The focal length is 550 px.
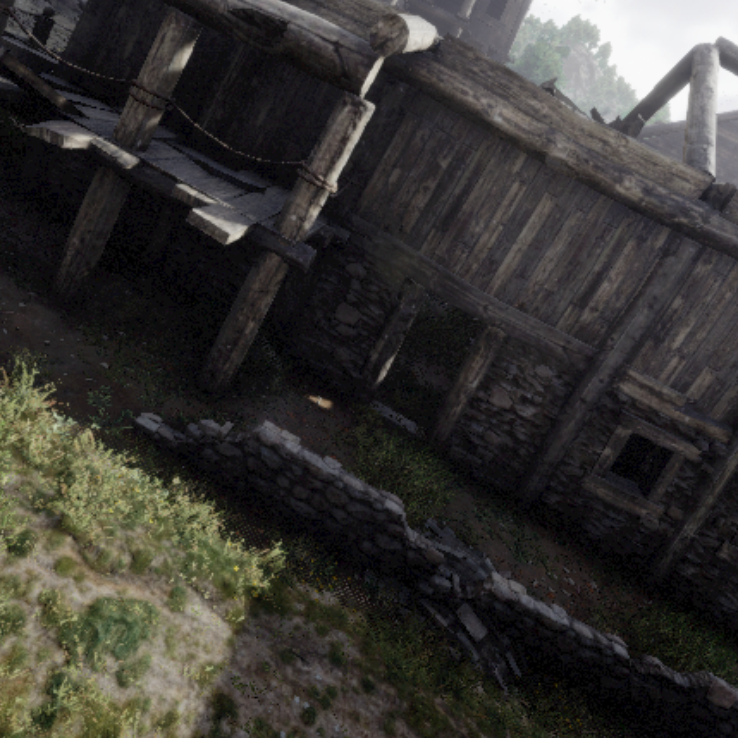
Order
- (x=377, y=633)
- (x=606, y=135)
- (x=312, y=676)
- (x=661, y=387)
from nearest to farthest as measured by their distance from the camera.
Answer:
1. (x=312, y=676)
2. (x=377, y=633)
3. (x=606, y=135)
4. (x=661, y=387)

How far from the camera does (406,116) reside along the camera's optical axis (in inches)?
314

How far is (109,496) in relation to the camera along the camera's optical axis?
15.8ft

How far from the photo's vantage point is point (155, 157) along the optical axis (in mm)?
6659

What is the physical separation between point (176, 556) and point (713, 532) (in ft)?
28.0

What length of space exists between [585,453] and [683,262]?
3.29 metres

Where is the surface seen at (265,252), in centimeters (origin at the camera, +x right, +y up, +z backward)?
(-128, 146, -664)

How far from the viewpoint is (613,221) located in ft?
26.7

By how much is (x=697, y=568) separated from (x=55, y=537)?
959 cm

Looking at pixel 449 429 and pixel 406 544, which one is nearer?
pixel 406 544

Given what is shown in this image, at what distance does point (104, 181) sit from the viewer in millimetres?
6587

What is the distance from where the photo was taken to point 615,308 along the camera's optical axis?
846cm

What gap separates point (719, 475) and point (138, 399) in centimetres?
864

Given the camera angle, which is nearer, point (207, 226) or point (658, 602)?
point (207, 226)

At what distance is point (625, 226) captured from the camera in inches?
320

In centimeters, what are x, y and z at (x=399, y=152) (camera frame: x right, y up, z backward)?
(46, 331, -814)

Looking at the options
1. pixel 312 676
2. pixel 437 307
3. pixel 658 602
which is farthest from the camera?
pixel 437 307

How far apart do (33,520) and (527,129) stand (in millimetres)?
7601

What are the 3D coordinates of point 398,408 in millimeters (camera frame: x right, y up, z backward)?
(519, -680, -10156)

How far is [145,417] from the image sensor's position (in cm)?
606

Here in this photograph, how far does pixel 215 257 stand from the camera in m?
9.05

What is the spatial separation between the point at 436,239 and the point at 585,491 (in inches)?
190

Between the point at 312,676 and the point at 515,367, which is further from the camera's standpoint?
the point at 515,367
